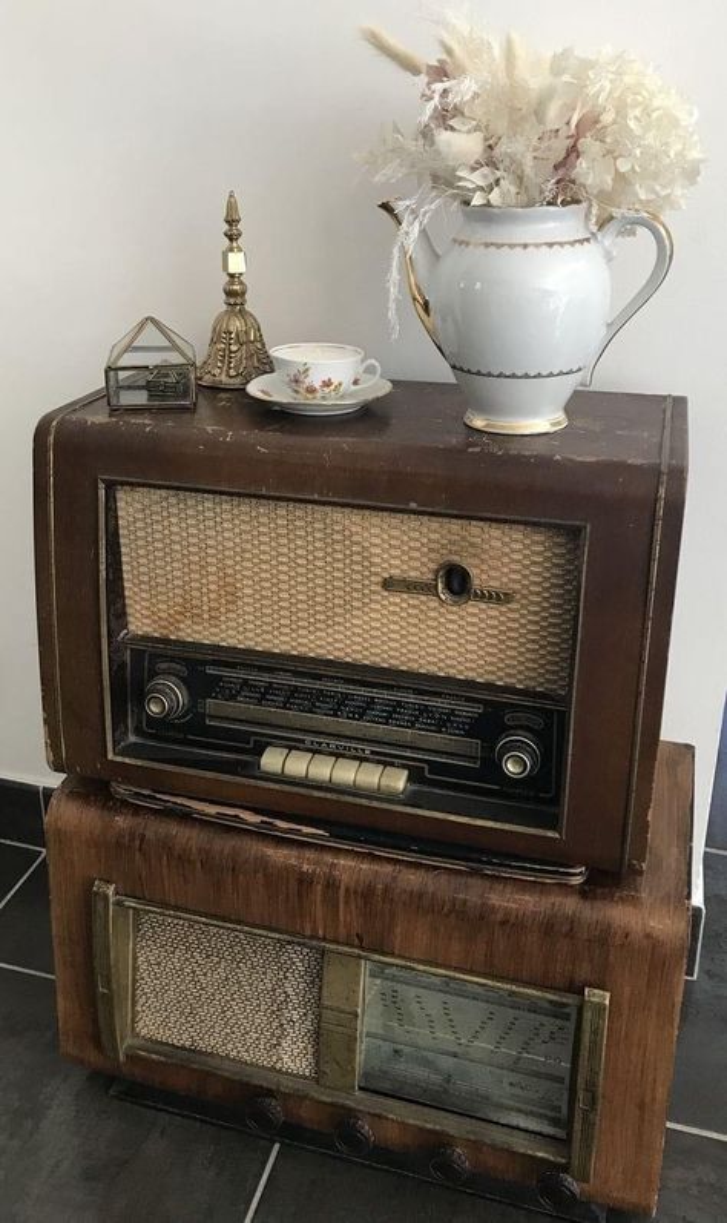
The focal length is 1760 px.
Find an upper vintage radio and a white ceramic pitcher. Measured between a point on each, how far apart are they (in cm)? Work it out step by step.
Upper vintage radio: at (367, 613), depth ≈ 157.0 cm
White ceramic pitcher: at (525, 306), depth ≈ 145.8 cm
Offset in the image plane ≈ 28.5 cm
Depth offset = 157.0 - 145.8 = 11.2 cm
Straight-line distance = √(offset in the image plane² + depth offset²) = √(28.5² + 11.2²) = 30.6 cm
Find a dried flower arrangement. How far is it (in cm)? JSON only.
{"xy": [540, 126], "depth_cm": 143.7}
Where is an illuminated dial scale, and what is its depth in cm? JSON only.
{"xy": [470, 1047], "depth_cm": 164.4}
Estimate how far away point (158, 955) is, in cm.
172.8
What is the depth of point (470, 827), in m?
1.567
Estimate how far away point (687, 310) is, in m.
1.707
